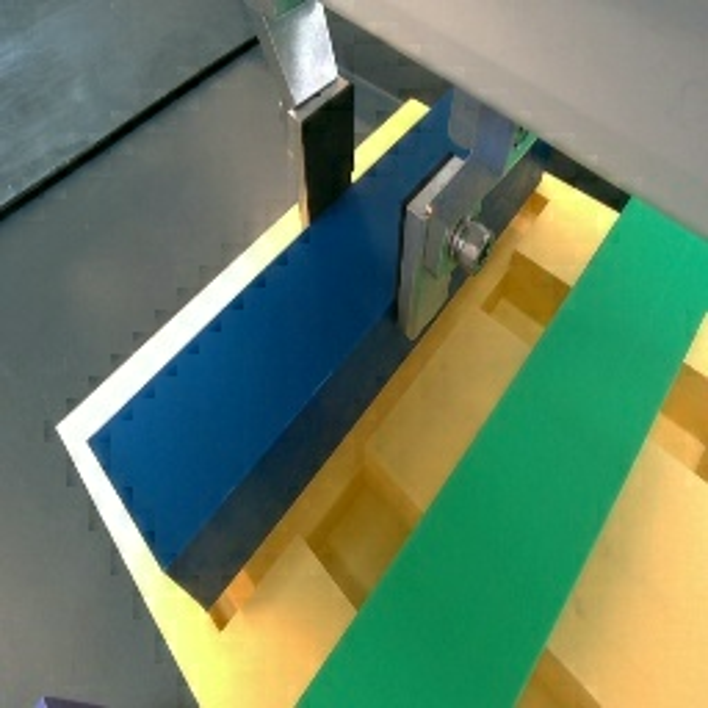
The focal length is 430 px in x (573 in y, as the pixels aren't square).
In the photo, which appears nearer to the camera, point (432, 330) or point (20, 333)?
point (432, 330)

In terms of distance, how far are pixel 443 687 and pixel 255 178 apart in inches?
11.37

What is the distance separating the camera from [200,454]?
4.66 inches

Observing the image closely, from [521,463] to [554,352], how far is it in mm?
33

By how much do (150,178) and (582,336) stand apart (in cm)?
31.8

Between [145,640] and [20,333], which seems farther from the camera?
[20,333]

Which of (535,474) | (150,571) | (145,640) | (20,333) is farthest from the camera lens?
(20,333)

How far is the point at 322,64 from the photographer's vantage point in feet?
0.46

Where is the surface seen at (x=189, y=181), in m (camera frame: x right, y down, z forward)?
(-0.121, -0.100, 0.331)

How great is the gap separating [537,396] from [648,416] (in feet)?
0.10

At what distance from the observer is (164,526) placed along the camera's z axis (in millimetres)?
110

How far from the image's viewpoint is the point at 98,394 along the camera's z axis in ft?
0.59

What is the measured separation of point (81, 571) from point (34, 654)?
28mm

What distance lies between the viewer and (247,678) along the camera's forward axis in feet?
0.42

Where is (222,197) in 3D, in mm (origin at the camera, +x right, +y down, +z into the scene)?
(-91, -86, 318)

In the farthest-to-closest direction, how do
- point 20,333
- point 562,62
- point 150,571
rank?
point 20,333
point 150,571
point 562,62

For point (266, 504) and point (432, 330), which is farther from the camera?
point (432, 330)

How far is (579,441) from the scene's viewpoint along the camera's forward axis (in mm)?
125

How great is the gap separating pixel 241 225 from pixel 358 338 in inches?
7.65

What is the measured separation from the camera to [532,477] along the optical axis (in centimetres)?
12.2

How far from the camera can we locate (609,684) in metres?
0.12

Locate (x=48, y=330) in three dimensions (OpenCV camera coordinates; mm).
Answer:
(-190, -11, 273)

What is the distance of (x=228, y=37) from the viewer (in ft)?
1.32
